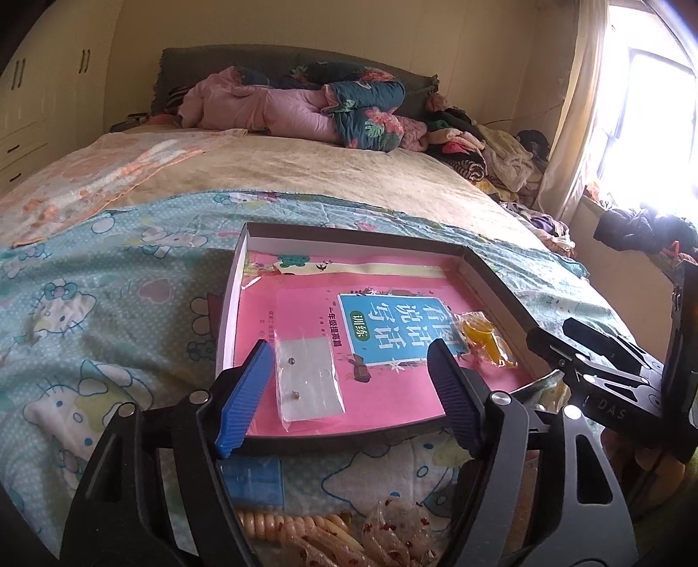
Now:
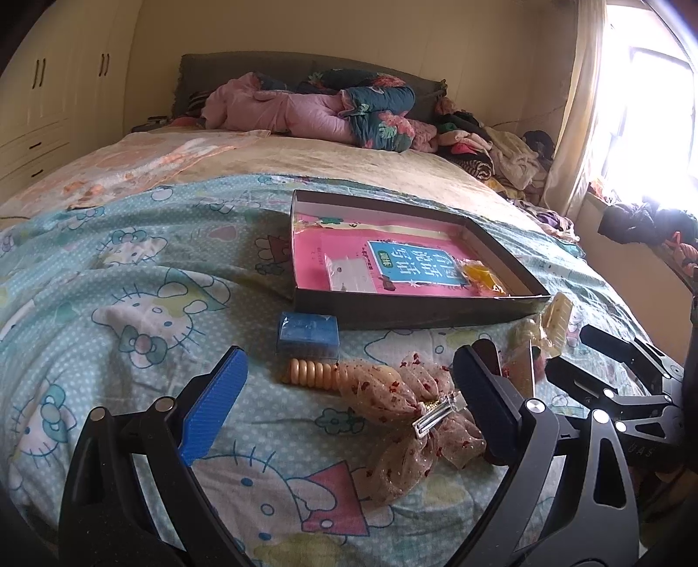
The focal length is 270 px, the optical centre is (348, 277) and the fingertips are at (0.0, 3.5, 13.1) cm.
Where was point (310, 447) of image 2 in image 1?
out of view
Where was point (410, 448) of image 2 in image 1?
out of view
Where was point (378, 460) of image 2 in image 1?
out of view
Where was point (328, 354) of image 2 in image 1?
[270, 509]
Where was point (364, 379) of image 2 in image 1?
[312, 557]
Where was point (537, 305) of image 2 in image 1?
[549, 380]
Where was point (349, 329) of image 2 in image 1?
[302, 456]
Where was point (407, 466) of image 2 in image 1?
out of view
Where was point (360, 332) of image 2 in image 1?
[318, 459]
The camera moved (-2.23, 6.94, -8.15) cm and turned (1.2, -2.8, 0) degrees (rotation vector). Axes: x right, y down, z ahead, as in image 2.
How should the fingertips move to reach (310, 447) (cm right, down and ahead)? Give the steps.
In image 1: out of view, so can't triangulate
Estimated depth ≈ 13.3 cm
Right of the camera ≈ -2.2 cm
Down from the camera ≈ 9.9 cm
From the fingertips = (right, down, depth) − fingertips = (-2.2, 9.9, 13.3) − (0.0, 3.5, 13.1) = (-2.2, 6.4, 0.2) cm
Is that point where the fingertips would close? no
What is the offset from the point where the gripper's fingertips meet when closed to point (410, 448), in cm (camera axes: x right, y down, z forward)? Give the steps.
In image 1: out of view, so can't triangulate
Estimated depth ≈ 12.2 cm
Right of the camera ≈ 3.4 cm
Down from the camera ≈ 9.3 cm
From the fingertips = (right, down, depth) − fingertips = (3.4, 9.3, 12.2) − (0.0, 3.5, 13.1) = (3.4, 5.8, -0.9) cm
Is that point where the fingertips would close? no
